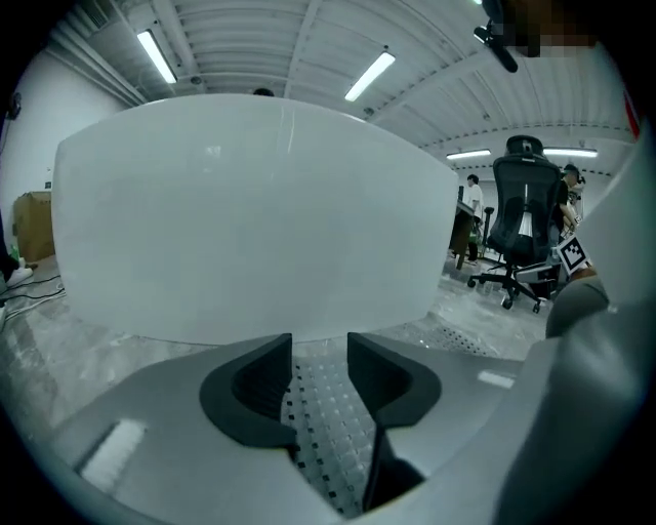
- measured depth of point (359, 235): 36.0 centimeters
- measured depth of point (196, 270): 26.5 centimeters
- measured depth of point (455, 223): 160.5 centimeters
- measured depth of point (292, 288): 34.6 centimeters
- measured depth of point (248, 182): 25.5 centimeters
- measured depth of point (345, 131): 27.8 centimeters
